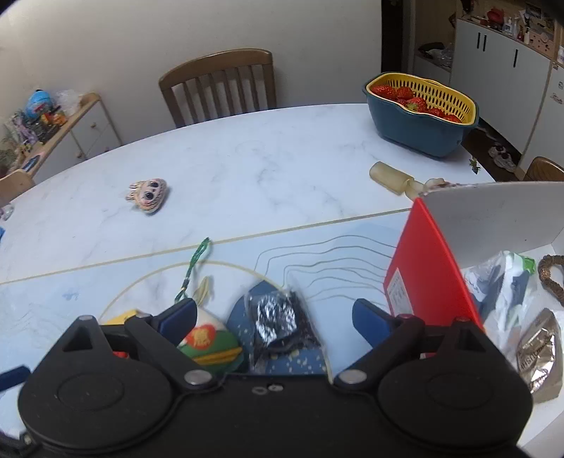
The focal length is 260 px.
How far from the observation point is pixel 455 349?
64 mm

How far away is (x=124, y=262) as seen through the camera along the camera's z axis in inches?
10.98

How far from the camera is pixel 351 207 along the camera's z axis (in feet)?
0.940

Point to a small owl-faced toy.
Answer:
(148, 193)

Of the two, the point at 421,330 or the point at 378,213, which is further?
the point at 378,213

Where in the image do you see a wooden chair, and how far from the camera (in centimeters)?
(226, 61), 84.1 centimeters

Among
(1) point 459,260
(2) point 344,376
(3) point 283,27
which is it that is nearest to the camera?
(2) point 344,376

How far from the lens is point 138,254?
11.19 inches

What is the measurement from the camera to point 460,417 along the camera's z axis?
3.5 centimetres

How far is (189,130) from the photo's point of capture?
45.3 centimetres

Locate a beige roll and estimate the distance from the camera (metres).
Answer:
[393,178], 0.292 metres

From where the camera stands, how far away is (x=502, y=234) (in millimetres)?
178

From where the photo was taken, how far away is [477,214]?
0.156 metres

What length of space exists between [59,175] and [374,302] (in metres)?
0.714

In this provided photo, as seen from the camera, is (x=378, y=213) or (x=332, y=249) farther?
(x=378, y=213)

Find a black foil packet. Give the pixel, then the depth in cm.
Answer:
[276,318], 19.2 cm

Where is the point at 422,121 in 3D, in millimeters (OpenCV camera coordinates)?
(188, -152, 274)

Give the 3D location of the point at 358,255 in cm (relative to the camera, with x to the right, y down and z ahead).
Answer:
(8.0, 1.4, 24.8)

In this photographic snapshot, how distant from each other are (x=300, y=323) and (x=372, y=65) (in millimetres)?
1256

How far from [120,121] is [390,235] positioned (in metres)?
1.265

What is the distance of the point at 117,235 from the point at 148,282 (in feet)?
0.341
